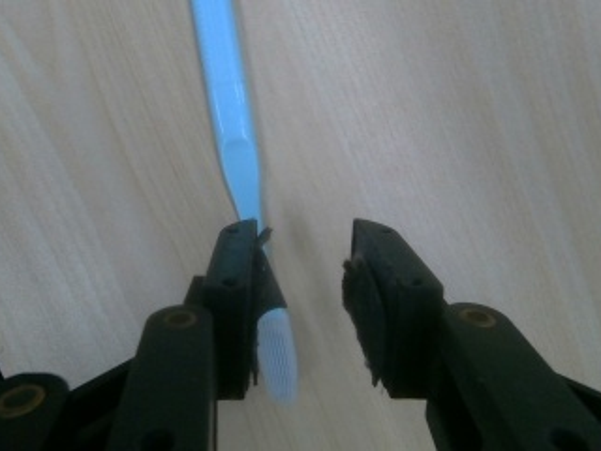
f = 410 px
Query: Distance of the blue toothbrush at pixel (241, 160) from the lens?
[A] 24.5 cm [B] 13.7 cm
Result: B
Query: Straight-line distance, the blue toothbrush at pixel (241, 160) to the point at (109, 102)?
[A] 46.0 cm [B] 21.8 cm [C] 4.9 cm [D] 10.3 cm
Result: C
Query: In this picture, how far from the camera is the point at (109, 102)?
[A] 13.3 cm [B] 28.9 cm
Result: A
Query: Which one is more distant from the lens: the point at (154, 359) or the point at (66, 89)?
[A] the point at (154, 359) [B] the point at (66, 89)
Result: B
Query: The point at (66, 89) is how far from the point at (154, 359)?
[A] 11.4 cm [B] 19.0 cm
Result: A
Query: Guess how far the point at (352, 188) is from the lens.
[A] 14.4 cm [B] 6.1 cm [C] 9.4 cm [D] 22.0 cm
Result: A
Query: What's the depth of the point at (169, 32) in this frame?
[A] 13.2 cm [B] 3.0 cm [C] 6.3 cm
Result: A
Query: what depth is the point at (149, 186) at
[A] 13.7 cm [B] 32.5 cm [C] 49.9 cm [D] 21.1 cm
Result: A
